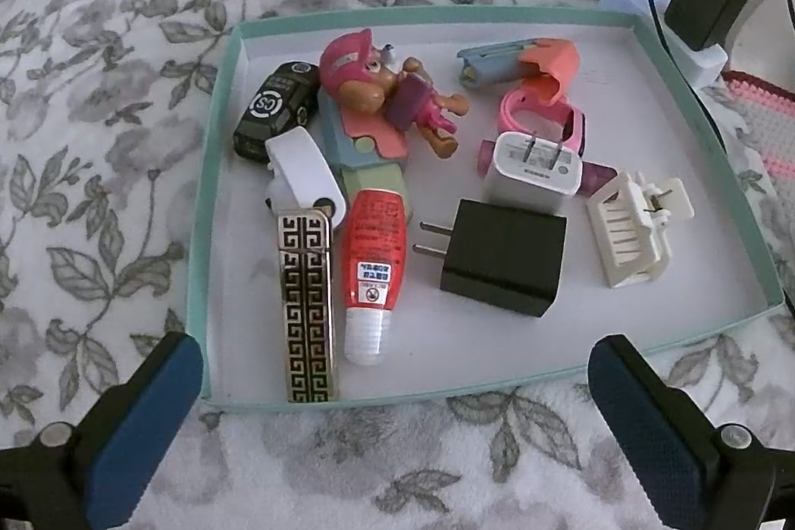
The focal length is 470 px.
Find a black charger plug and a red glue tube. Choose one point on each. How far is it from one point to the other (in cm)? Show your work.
Black charger plug: at (502, 255), depth ≈ 19.7 cm
Red glue tube: at (376, 235), depth ≈ 19.9 cm
Difference across the image ≈ 5.5 cm
Depth difference = 19.9 - 19.7 = 0.2 cm
Distance = sqrt(difference across the image^2 + depth difference^2) = sqrt(5.5^2 + 0.2^2) = 5.5 cm
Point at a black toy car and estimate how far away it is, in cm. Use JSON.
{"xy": [283, 105], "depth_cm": 24.2}
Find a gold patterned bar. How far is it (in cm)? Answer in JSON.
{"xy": [305, 232], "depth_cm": 17.8}
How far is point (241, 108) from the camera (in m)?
0.277
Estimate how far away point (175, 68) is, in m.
0.303
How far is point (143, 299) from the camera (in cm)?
21.4
